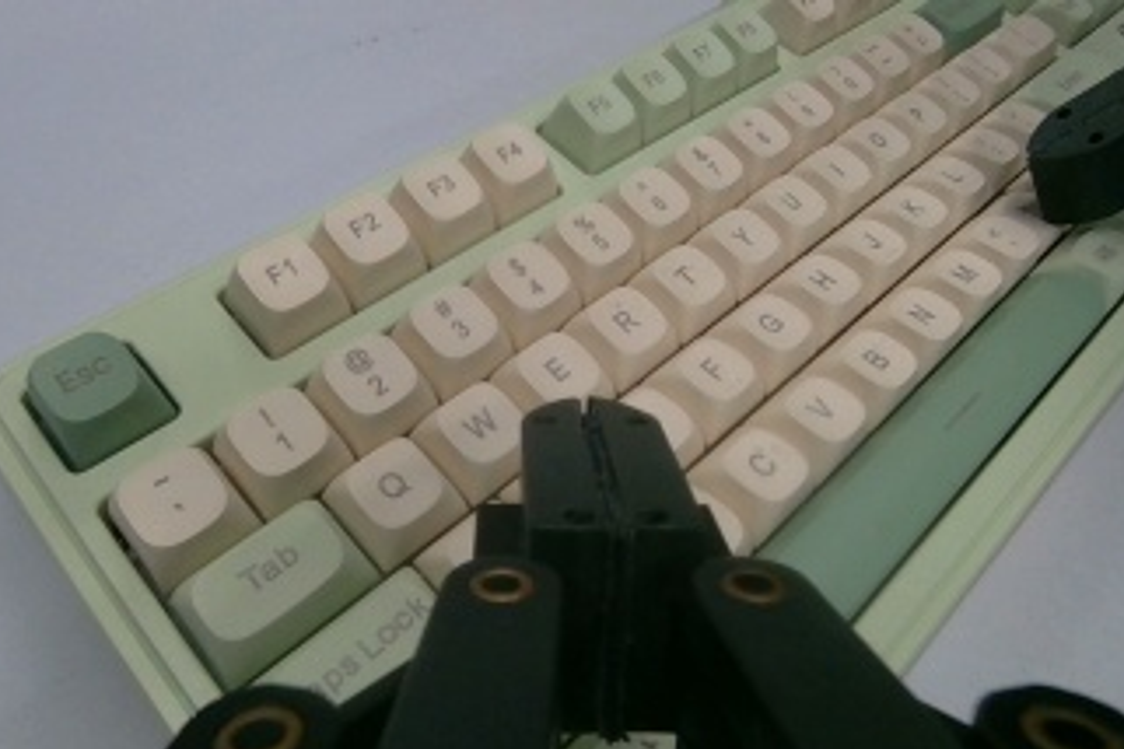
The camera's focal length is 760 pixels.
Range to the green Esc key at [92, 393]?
4.9 inches.

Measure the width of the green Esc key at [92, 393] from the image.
0.7 inches.

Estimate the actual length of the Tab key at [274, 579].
1.0 inches.

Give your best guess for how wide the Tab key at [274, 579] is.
0.7 inches.

